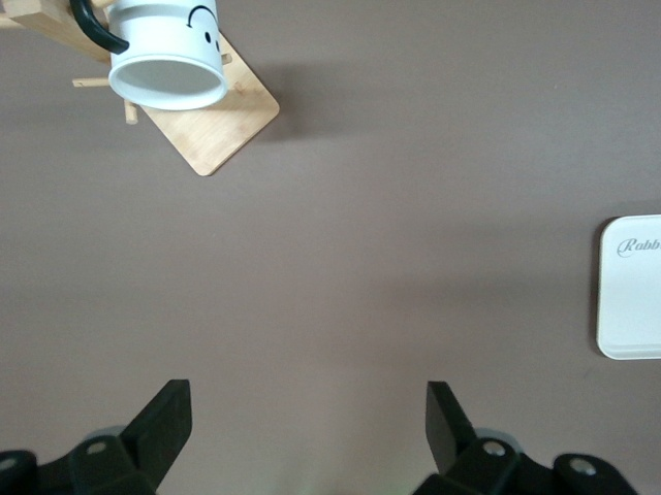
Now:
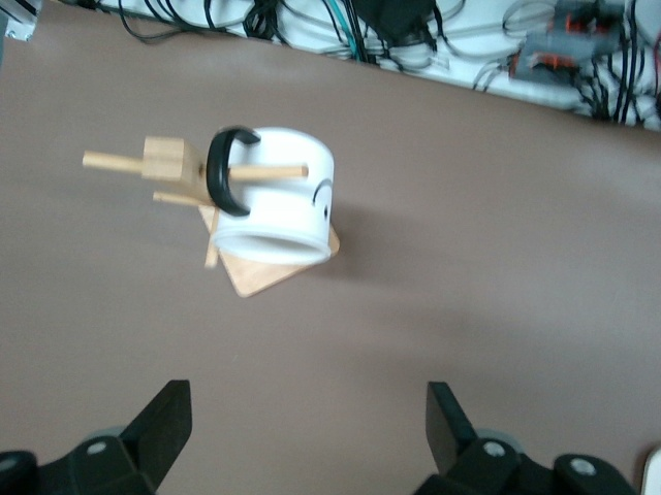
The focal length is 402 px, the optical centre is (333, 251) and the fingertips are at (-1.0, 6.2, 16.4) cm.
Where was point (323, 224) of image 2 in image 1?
[207, 46]
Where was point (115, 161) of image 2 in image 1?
out of view
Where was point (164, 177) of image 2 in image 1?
[28, 15]
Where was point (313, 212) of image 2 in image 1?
[191, 33]
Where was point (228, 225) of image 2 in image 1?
[116, 63]
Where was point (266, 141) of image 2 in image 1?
out of view
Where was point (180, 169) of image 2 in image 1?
[39, 3]
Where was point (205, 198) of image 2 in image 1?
[91, 45]
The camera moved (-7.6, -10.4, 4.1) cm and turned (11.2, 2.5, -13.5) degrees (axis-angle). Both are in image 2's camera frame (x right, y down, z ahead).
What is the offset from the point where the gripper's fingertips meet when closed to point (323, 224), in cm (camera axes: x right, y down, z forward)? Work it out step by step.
Match in image 1: (207, 46)
Lens distortion: small
Without the rotation = (207, 46) rotated by (-11.2, -2.5, 13.5) degrees = (238, 111)
Parallax in y = 111 - 224 = -113 px
Pixels from centre = 111 - 251 = -140 px
Depth = (focal length × move down - pixels from centre × move ahead) / parallax = (402 × (-10.4) - (-140) × 4.1) / (-113) = (-4180.8 - (-574)) / (-113) = -3606.8 / (-113) = 31.9 cm
Right of the camera = (x - centre x) × depth / focal length = (323 - 333) × 31.9 / 402 = -0.8 cm
Down from the camera = (y - centre y) × depth / focal length = (224 - 251) × 31.9 / 402 = -2.1 cm
Offset = (right, down, depth) - fingertips = (-0.8, -2.1, 31.9) - (-1.0, 6.2, 16.4) = (0.2, -8.3, 15.5) cm
Between the fingers? no
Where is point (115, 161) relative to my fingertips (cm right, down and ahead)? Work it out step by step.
Match in image 1: out of view, so can't triangulate
Depth by eye ≈ 27.5 cm
Right of the camera ≈ -15.1 cm
Down from the camera ≈ -6.3 cm
Offset = (right, down, depth) - fingertips = (-15.1, -6.3, 27.5) - (-1.0, 6.2, 16.4) = (-14.1, -12.5, 11.1) cm
Between the fingers? no
